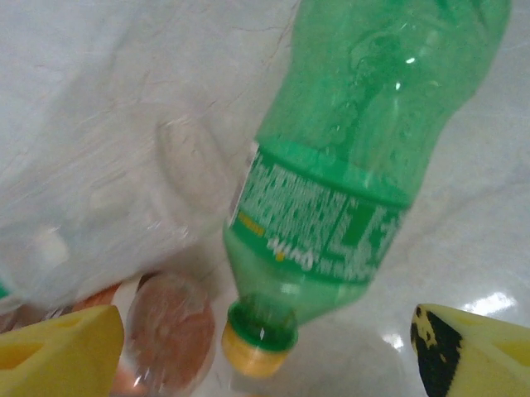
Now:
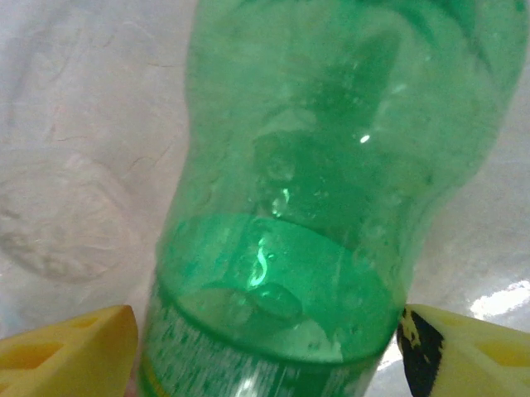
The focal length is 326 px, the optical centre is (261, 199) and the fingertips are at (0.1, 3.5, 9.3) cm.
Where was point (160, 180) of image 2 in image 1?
[231, 118]
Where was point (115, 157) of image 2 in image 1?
[196, 99]
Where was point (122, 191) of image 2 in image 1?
[199, 126]
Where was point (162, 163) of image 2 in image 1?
[235, 105]
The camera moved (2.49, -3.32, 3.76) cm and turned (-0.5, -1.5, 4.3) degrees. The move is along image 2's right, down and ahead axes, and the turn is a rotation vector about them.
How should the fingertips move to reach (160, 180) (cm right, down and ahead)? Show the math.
Match in image 1: (231, 118)
Lens distortion: small
Without the rotation = (231, 118) rotated by (0.5, 1.5, -4.3) degrees = (233, 117)
Disparity in x = 233 - 160 = 73 px
Pixels from centre = 233 - 261 = -28 px
Depth = (focal length · move right - pixels from centre · move ahead) / disparity = (326 · 2.49 - (-28) · 3.76) / 73 = (811.74 - (-105.28)) / 73 = 917.02 / 73 = 12.6 cm
Right of the camera = (x - centre x) · depth / focal length = (160 - 261) · 12.6 / 326 = -3.9 cm
Down from the camera = (y - centre y) · depth / focal length = (180 - 199) · 12.6 / 326 = -0.7 cm
Offset = (right, down, depth) - fingertips = (-3.9, -0.7, 12.6) - (0.1, 3.5, 9.3) = (-4.0, -4.2, 3.3) cm
Would the fingertips close on that exact spot? no
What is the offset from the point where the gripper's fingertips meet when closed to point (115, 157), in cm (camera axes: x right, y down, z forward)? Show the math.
Match in image 1: (196, 99)
Lens distortion: small
Without the rotation = (196, 99) rotated by (0.5, 1.5, -4.3) degrees = (197, 101)
Disparity in x = 197 - 115 = 82 px
Pixels from centre = 197 - 261 = -64 px
Depth = (focal length · move right - pixels from centre · move ahead) / disparity = (326 · 2.49 - (-64) · 3.76) / 82 = (811.74 - (-240.64)) / 82 = 1052.38 / 82 = 12.8 cm
Right of the camera = (x - centre x) · depth / focal length = (115 - 261) · 12.8 / 326 = -5.7 cm
Down from the camera = (y - centre y) · depth / focal length = (157 - 199) · 12.8 / 326 = -1.6 cm
Offset = (right, down, depth) - fingertips = (-5.7, -1.6, 12.8) - (0.1, 3.5, 9.3) = (-5.8, -5.1, 3.5) cm
Would the fingertips close on that exact spot? no
